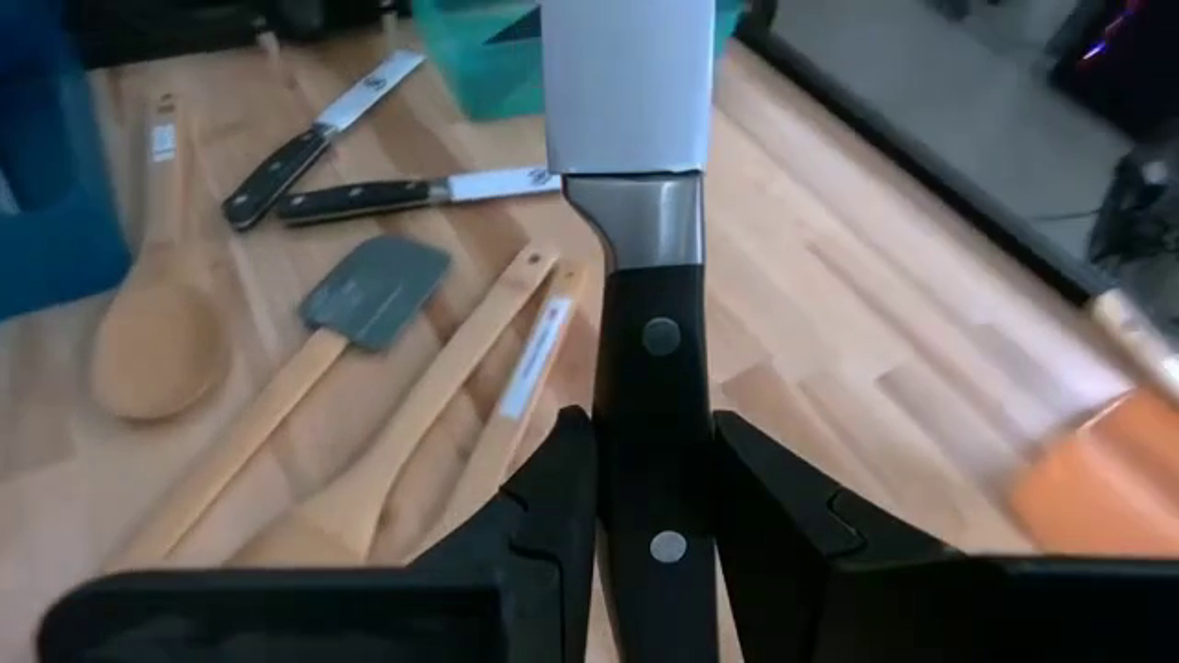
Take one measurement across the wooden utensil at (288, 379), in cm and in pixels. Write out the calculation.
Real size ≈ 20.7 cm
Opposite edges: (150, 518), (423, 245)
Size in pixels = √((423 − 150)² + (518 − 245)²) = 386 px
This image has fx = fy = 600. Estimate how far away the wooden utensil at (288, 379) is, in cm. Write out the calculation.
Depth = focal length × real size ÷ size in pixels = 600 × 20.7 ÷ 386 = 32.2 cm
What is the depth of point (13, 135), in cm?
41.2
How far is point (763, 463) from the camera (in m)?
0.082
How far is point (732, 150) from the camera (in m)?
0.501
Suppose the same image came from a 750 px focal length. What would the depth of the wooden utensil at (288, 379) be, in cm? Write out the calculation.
Depth = focal length × real size ÷ size in pixels = 750 × 20.7 ÷ 386 = 40.2 cm
